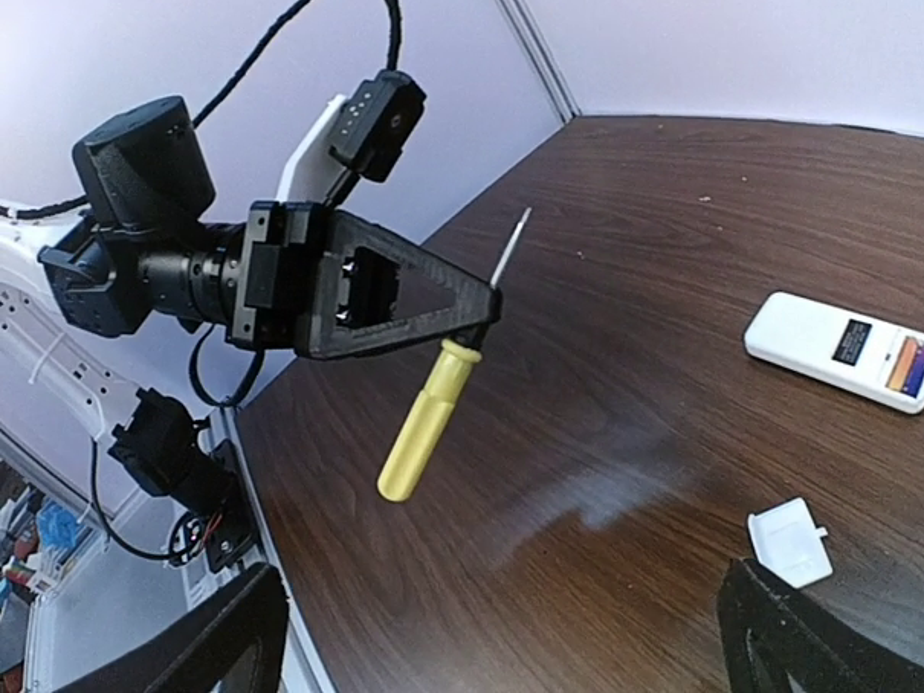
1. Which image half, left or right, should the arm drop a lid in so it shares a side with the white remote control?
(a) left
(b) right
b
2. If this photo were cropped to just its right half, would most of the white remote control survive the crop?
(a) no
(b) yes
b
